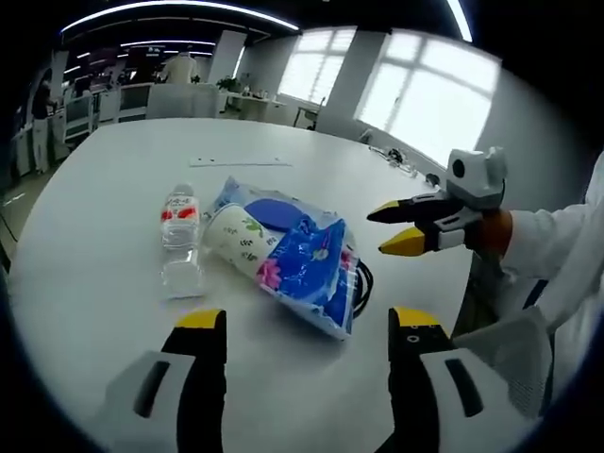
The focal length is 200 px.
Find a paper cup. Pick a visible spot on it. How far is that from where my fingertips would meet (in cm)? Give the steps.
Where the fingertips would meet: at (303, 301), depth ≈ 12.4 cm
Paper cup: at (233, 233), depth ≈ 19.6 cm
Ahead = object depth - fingertip depth = 19.6 - 12.4 = 7.2 cm
Right of the fingertips ≈ -7.4 cm
Down from the fingertips ≈ -4.2 cm
Total distance = sqrt(ahead^2 + right^2 + down^2) = sqrt(7.2^2 + (-7.4)^2 + (-4.2)^2) = 11.1 cm
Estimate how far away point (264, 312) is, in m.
0.195
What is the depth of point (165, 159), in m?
0.371
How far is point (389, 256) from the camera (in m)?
0.357
